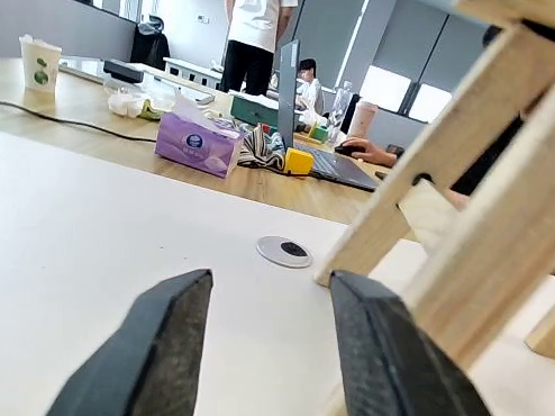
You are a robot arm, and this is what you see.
How wide is the purple tissue pack where the fingers would close on it? Answer: about 0.073 m
Okay, and how long is the purple tissue pack? Answer: about 0.121 m
Which has more distance from the camera: the cup near (39, 55) or the purple tissue pack? Answer: the cup
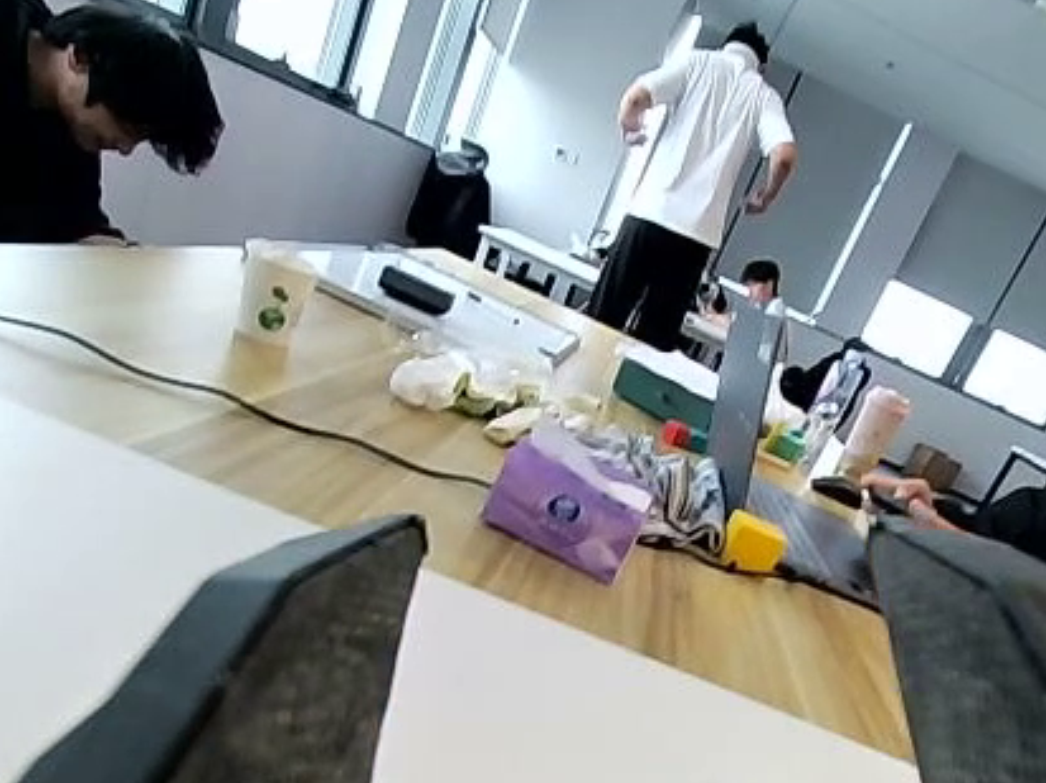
Which has more distance from the camera: the cup near (277, 287) or the purple tissue pack? Answer: the cup
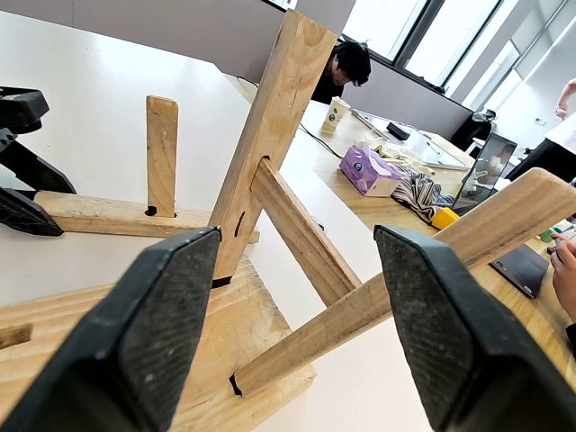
Which has more distance from the camera: the cup or the purple tissue pack? Answer: the cup
